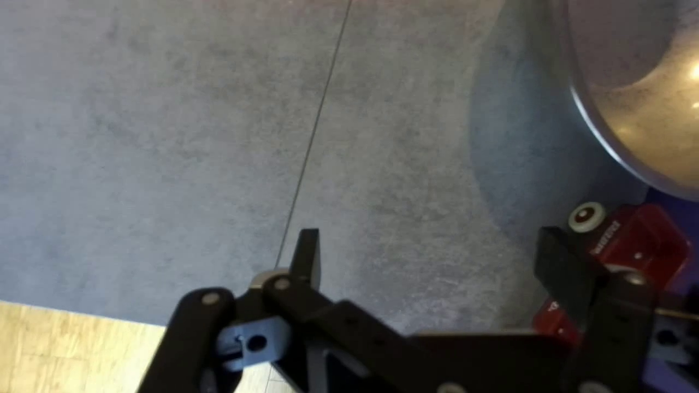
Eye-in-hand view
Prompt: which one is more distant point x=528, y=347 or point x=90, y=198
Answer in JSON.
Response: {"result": "point x=90, y=198"}

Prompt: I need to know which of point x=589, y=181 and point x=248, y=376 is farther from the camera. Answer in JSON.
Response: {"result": "point x=248, y=376"}

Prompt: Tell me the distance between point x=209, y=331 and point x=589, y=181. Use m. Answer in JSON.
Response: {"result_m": 0.244}

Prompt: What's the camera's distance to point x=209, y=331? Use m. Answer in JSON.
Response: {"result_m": 0.095}

